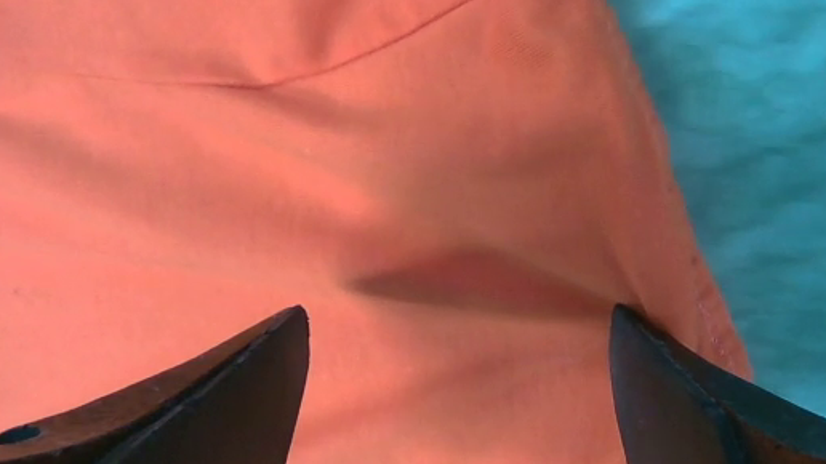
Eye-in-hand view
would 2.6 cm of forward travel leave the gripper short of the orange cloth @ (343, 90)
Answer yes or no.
Yes

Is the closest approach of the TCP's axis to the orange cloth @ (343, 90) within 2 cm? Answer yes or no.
No

